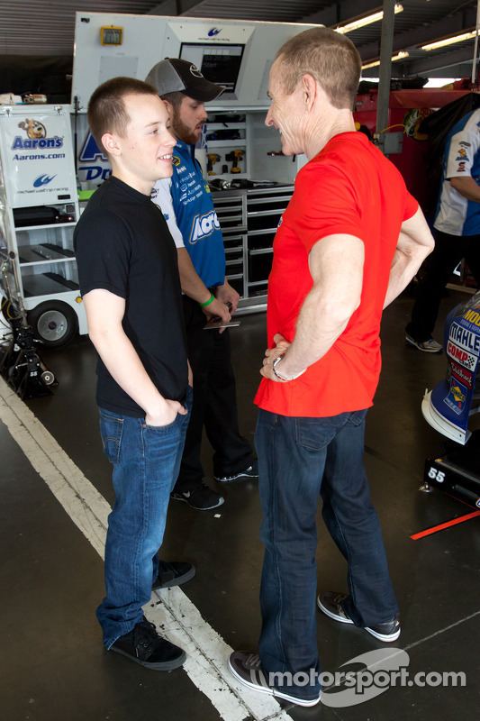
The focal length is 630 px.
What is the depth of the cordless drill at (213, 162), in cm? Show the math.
Endpoints: (213, 153), (213, 175)
Real size ≈ 23.0 cm
Apparent size = 175 − 153 = 22 px
Distance from the camera = focal length × real size / apparent size = 630 × 23.0 / 22 = 658.6 cm
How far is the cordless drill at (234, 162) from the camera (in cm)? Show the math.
Endpoints: (237, 149), (237, 174)
Real size ≈ 26.3 cm
Apparent size = 174 − 149 = 25 px
Distance from the camera = focal length × real size / apparent size = 630 × 26.3 / 25 = 662.8 cm
